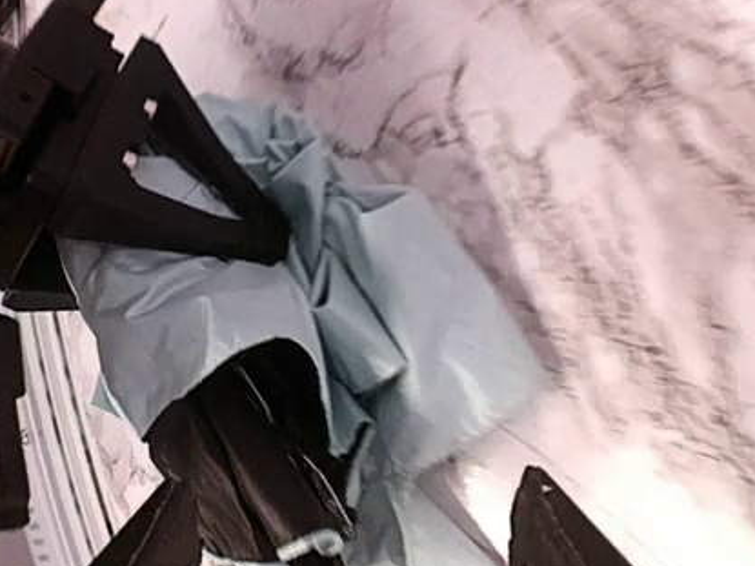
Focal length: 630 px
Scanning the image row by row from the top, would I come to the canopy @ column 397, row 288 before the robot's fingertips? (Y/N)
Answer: Y
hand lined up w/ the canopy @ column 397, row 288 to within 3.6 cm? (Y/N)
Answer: Y
